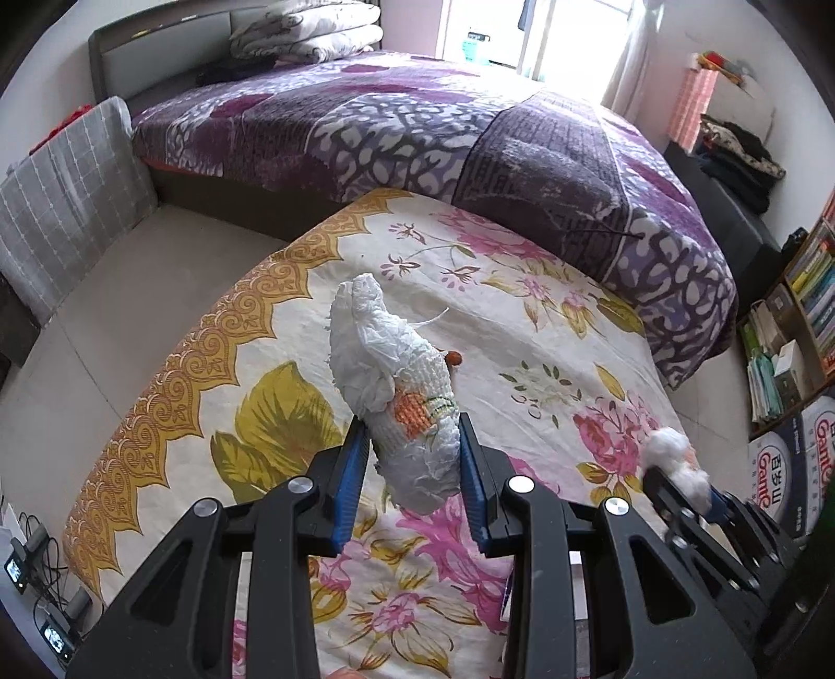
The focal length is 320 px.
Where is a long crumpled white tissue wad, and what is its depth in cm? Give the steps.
Location: (396, 386)
Edge pixels: (355, 413), (447, 368)
Apparent size = sqrt((447 - 355)^2 + (413 - 368)^2) = 102 px
Actual size: about 3.5 cm
Depth = focal length * actual size / apparent size = 320 * 3.5 / 102 = 11.0 cm
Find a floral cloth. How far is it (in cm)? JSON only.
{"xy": [522, 324], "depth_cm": 32.2}
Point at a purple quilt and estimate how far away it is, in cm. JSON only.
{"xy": [418, 131], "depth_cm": 43.2}
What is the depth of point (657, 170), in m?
0.549
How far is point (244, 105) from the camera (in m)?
0.534
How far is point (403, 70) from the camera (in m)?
0.836
